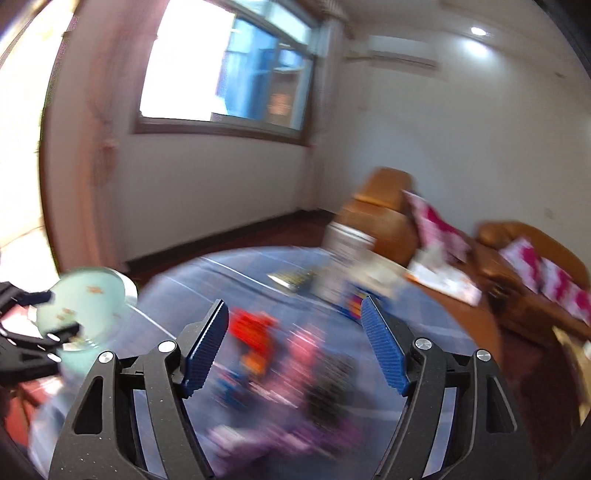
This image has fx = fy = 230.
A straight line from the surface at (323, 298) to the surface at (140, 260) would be 1.31 meters long.
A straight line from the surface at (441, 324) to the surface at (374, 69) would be 2.81 meters long.
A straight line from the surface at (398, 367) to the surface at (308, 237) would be 2.25 meters long.
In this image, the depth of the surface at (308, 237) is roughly 2.31 meters.
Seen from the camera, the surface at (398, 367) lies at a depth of 0.07 meters.
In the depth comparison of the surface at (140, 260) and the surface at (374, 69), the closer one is the surface at (140, 260).
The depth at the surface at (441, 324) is 0.35 meters.
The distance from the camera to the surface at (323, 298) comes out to 0.40 meters.
